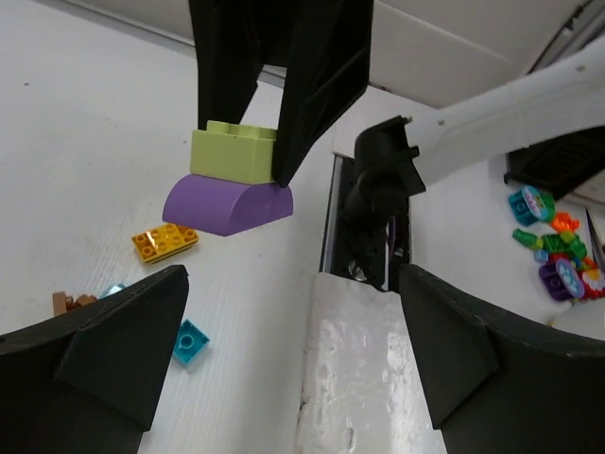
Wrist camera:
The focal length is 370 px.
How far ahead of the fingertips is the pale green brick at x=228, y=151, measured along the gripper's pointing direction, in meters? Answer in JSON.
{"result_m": 0.042}
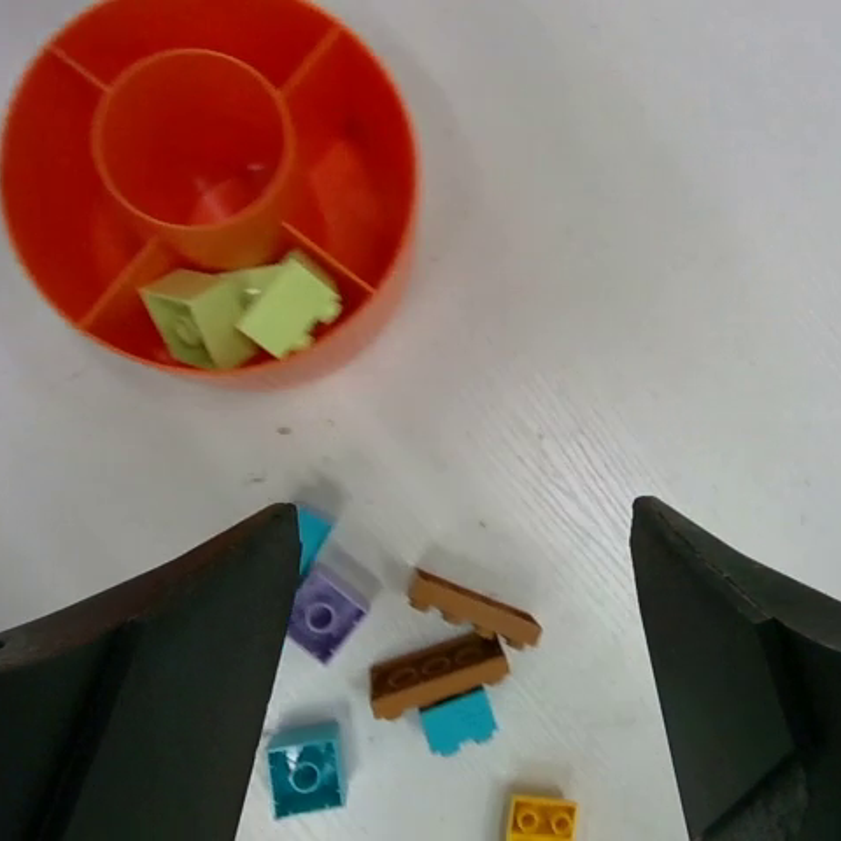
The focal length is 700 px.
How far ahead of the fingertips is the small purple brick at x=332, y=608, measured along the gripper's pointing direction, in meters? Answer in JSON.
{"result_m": 0.056}
